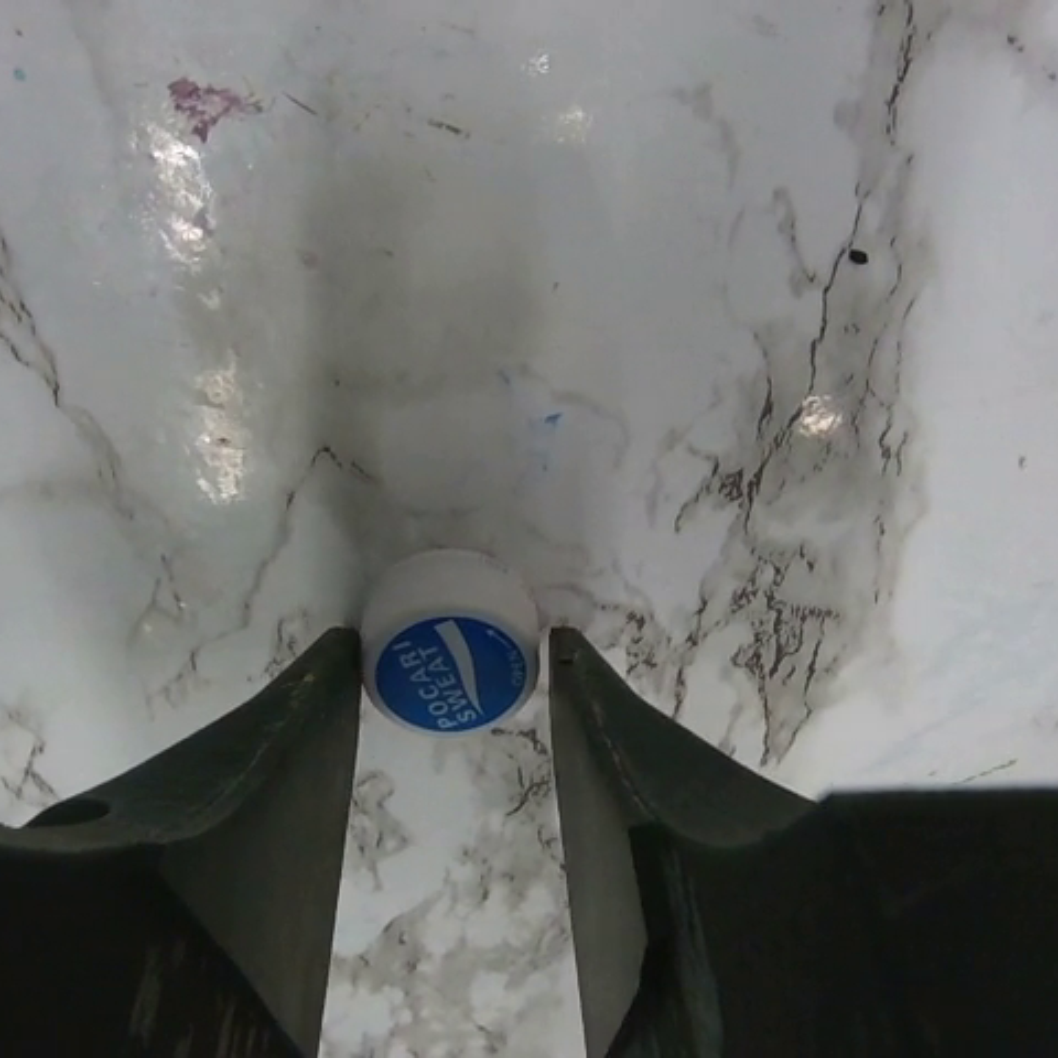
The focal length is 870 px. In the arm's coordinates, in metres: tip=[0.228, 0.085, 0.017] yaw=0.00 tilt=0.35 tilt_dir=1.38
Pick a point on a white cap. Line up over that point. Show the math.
White cap: at (448, 618)
Going straight down, the gripper lands at: (451, 647)
Offset right in the picture ≈ 0.000 m
Offset up in the picture ≈ 0.014 m
Picture right, in the arm's axes = (cos(yaw), sin(yaw)) = (cos(0.00), sin(0.00)) = (1.000, 0.000)
Picture up, in the arm's axes = (-sin(yaw), cos(yaw)) = (0.000, 1.000)
Move = offset right × picture right + offset up × picture up = 0.000 × (1.000, 0.000) + 0.014 × (0.000, 1.000) = (0.000, 0.014) m
New position = tip + move = (0.228, 0.085) + (0.000, 0.014) = (0.228, 0.099) m
Length of the move = √(0.000² + 0.014²) = 0.014 m
Lined up to begin with (within 0.02 m)? 0.014 < 0.02, so yes
